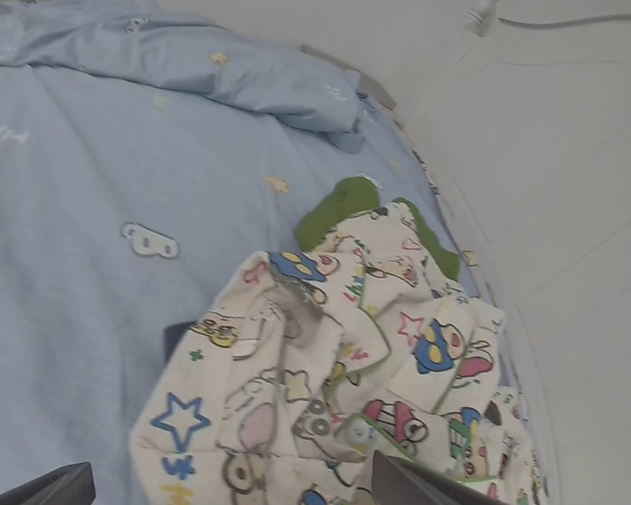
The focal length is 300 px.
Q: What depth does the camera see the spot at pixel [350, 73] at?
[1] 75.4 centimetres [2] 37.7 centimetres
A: 1
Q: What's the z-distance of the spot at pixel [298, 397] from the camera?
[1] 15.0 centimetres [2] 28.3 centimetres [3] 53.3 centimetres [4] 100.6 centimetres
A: 1
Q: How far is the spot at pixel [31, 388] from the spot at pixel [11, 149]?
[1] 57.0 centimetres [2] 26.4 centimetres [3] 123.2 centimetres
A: 2
